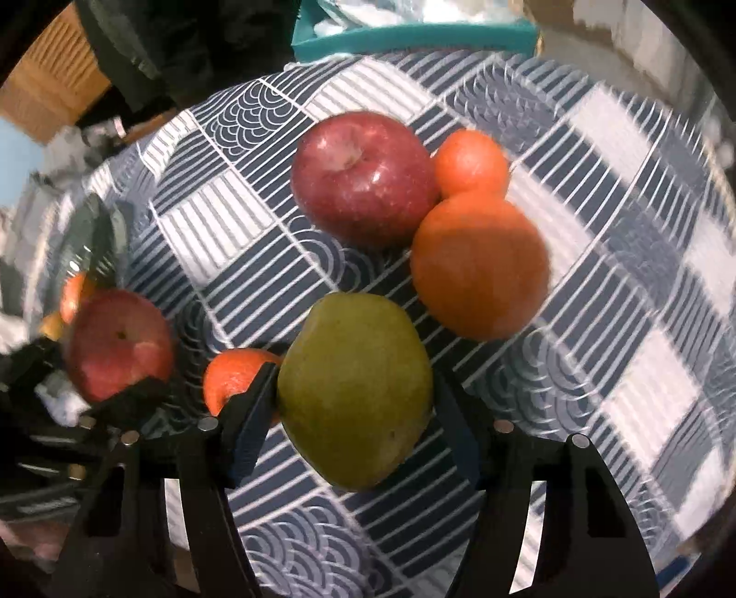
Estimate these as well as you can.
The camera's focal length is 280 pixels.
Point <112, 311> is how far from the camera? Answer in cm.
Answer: 10.6
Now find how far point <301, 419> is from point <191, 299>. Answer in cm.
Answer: 12.8
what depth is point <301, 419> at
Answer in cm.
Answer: 9.4
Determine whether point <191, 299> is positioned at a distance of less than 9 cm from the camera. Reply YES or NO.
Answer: NO
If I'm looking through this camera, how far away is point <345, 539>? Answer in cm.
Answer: 10.8
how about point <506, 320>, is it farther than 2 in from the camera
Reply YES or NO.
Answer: YES
